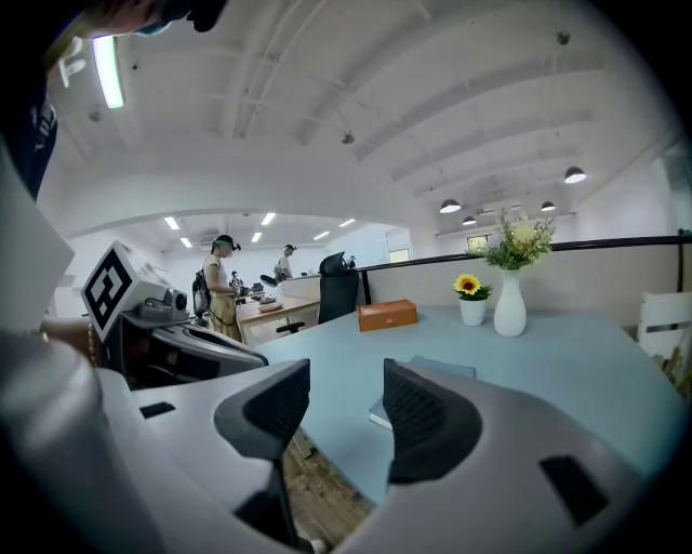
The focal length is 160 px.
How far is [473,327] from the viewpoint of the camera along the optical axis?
1.568 ft

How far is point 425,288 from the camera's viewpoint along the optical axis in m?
0.827

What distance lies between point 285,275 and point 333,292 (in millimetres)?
2194

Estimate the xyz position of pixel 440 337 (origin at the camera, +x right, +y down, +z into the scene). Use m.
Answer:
(0.312, 0.185, 0.477)

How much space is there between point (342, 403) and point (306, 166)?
342.1 centimetres

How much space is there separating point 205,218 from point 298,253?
325.0 centimetres

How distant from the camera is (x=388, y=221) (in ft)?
13.717

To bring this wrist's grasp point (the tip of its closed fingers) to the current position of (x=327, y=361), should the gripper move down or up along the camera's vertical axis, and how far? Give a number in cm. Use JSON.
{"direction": "down", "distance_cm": 18.7}

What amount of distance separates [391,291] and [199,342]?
3.233ft

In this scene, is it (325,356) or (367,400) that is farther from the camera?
(325,356)

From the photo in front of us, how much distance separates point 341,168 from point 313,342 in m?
3.645

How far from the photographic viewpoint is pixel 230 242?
53.63 inches

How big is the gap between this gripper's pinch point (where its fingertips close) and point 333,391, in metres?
0.290

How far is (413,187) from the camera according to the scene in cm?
430.9

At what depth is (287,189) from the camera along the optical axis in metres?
2.460

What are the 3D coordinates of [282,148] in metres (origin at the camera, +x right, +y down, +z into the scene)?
(-1.112, -2.339, 2.315)

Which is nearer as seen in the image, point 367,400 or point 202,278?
point 367,400

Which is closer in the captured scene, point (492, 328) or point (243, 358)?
point (243, 358)

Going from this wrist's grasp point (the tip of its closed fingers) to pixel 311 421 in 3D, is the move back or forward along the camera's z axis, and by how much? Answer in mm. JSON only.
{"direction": "forward", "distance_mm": 134}

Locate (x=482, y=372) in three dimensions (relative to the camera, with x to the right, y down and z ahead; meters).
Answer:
(0.300, 0.201, 0.266)

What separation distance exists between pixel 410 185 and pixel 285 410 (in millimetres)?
5385

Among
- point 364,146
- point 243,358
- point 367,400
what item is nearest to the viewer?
point 243,358

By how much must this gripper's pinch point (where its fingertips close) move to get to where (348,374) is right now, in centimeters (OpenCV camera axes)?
(1.5, 18.2, 27.0)

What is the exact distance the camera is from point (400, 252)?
17.643 feet

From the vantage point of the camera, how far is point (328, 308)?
1.246m

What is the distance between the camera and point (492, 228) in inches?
173.11

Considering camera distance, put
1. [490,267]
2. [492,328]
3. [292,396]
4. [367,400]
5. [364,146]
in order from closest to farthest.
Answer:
[292,396] → [367,400] → [492,328] → [490,267] → [364,146]
